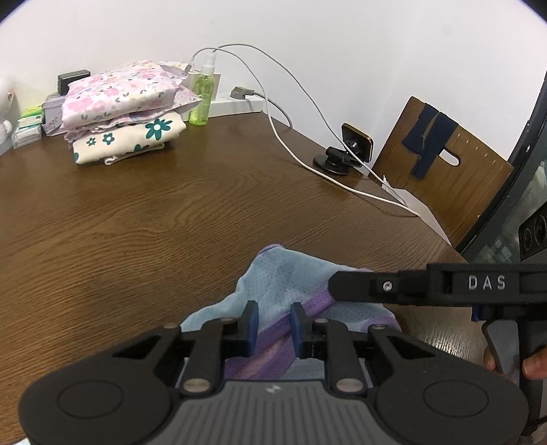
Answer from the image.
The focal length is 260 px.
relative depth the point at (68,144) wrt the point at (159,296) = 11.8 centimetres
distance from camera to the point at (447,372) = 5.2 centimetres
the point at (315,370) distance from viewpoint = 14.7 centimetres
